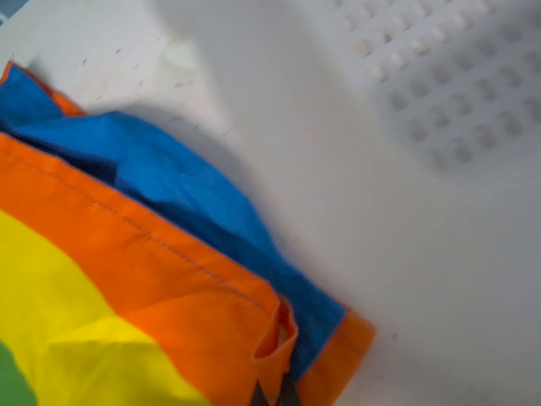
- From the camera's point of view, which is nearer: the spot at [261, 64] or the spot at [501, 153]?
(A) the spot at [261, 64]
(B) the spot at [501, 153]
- (B) the spot at [501, 153]
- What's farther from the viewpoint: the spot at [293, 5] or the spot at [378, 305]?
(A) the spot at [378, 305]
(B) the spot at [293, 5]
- (B) the spot at [293, 5]
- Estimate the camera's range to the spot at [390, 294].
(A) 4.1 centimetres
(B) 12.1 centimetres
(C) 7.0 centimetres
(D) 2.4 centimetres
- (B) 12.1 centimetres
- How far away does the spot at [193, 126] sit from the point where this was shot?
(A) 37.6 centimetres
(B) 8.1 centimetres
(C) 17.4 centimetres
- (C) 17.4 centimetres
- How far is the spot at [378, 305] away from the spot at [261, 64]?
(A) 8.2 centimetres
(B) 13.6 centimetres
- (B) 13.6 centimetres
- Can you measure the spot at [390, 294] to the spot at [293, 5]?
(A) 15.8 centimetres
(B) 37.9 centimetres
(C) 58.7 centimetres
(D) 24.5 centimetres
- (A) 15.8 centimetres
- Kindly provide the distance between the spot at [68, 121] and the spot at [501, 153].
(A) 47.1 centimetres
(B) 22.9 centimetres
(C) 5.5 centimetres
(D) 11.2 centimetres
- (B) 22.9 centimetres
